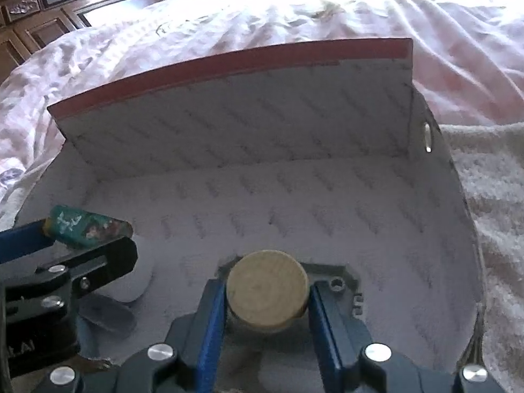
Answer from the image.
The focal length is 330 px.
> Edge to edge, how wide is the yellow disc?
About 3.0 cm, judging by the image.
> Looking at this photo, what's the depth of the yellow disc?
It's roughly 11.8 cm from the lens.
